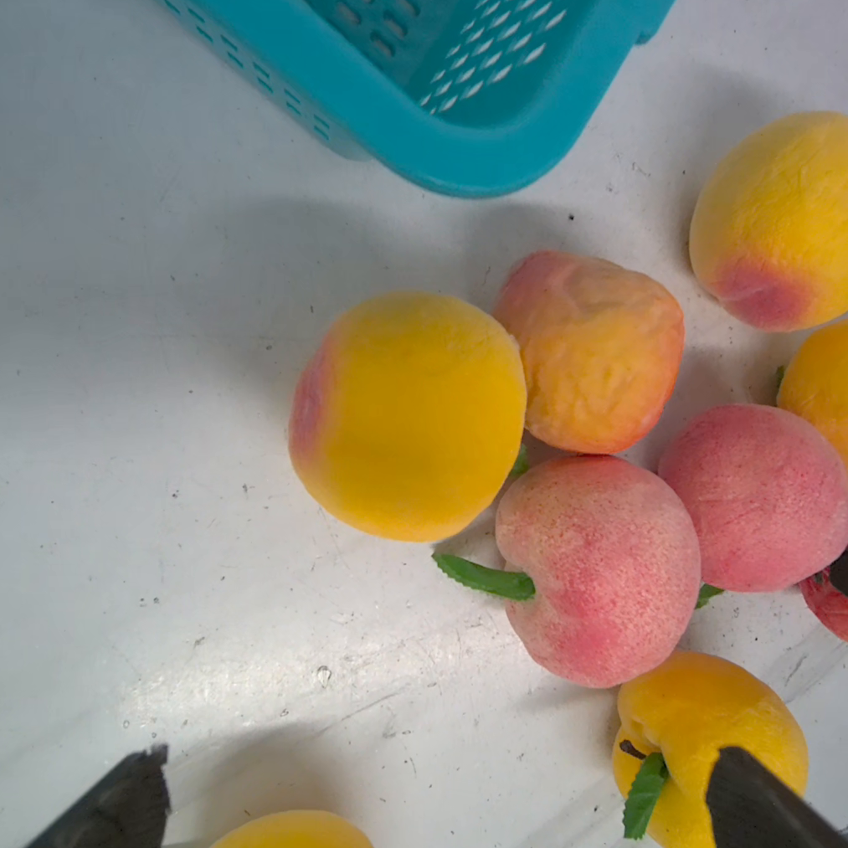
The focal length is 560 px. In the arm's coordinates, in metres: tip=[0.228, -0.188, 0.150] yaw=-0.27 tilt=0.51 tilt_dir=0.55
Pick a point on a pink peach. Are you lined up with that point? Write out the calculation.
Pink peach: at (756, 474)
Going straight down, the gripper lands at: (299, 556)
Error right in the picture ≈ 0.167 m
Error up in the picture ≈ 0.030 m
Picture right, in the arm's axes = (cos(yaw), sin(yaw)) = (cos(-0.27), sin(-0.27)) = (0.964, -0.267)
Picture up, in the arm's axes = (-sin(yaw), cos(yaw)) = (0.267, 0.964)
Move = error right * picture right + error up * picture up = 0.167 * (0.964, -0.267) + 0.030 * (0.267, 0.964) = (0.169, -0.016) m
Goal = tip + move = (0.228, -0.188) + (0.169, -0.016) = (0.397, -0.204) m
Length of the move = sqrt(0.169^2 + (-0.016)^2) = 0.170 m
Lined up (within 0.02 m)? 0.170 >= 0.02, so no
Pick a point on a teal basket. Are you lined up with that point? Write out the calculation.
Teal basket: at (415, 44)
Going straight down, the gripper lands at: (299, 556)
Error right in the picture ≈ 0.047 m
Error up in the picture ≈ 0.182 m
Picture right, in the arm's axes = (cos(yaw), sin(yaw)) = (cos(-0.27), sin(-0.27)) = (0.964, -0.267)
Picture up, in the arm's axes = (-sin(yaw), cos(yaw)) = (0.267, 0.964)
Move = error right * picture right + error up * picture up = 0.047 * (0.964, -0.267) + 0.182 * (0.267, 0.964) = (0.094, 0.163) m
Goal = tip + move = (0.228, -0.188) + (0.094, 0.163) = (0.322, -0.025) m
Length of the move = sqrt(0.094^2 + 0.163^2) = 0.188 m
Lined up (within 0.02 m)? 0.188 >= 0.02, so no
